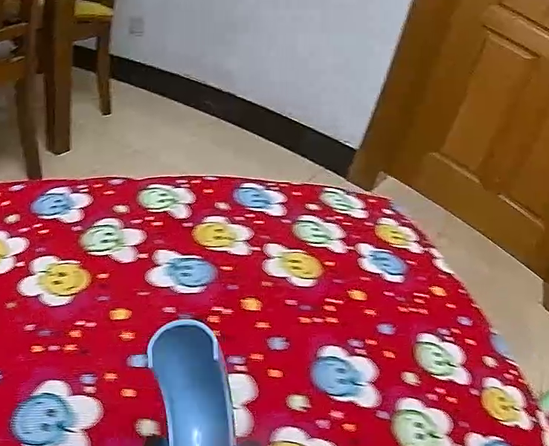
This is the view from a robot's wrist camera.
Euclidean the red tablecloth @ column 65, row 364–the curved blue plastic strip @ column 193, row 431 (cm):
11
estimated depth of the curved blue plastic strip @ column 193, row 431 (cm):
11
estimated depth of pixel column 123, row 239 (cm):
27
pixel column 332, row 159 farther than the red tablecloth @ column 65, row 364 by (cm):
155
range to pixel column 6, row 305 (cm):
21
